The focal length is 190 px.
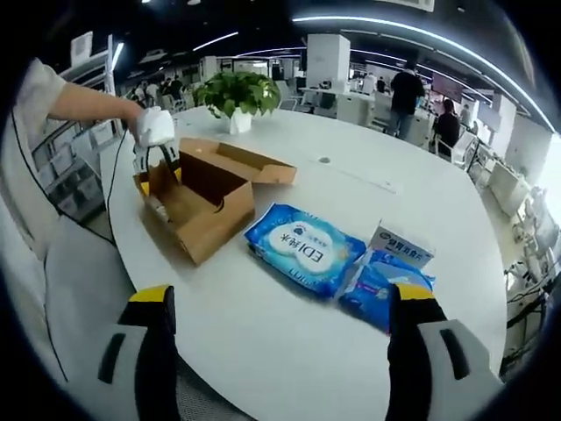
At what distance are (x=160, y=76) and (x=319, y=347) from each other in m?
6.889

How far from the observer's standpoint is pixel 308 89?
3.072 meters

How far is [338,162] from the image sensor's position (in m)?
0.564

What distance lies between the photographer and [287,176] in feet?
1.343

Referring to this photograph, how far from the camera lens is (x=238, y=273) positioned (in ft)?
0.917

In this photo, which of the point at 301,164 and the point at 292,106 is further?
the point at 292,106

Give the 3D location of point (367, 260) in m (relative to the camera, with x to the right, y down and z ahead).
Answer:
(0.124, 0.077, 0.239)

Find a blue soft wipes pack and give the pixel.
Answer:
(302, 248)

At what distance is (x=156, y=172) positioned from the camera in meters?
0.405

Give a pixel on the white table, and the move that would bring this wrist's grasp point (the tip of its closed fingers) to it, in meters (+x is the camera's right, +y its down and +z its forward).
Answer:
[289, 333], offset (0.000, 0.115, 0.078)

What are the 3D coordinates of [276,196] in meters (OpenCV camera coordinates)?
(-0.012, -0.023, 0.427)

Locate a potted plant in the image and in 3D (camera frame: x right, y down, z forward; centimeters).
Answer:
[237,95], at (-18.0, -45.3, 63.6)

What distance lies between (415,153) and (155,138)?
3.231ft

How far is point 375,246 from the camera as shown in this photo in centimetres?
29.2

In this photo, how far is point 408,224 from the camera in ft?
1.163

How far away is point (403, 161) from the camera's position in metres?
0.605

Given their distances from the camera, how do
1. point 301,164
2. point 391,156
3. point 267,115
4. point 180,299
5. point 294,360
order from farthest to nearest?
point 267,115 → point 391,156 → point 301,164 → point 180,299 → point 294,360

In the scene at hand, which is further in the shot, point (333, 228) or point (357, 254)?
point (333, 228)

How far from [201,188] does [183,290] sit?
0.878 feet

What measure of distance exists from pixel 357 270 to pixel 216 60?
6674 millimetres
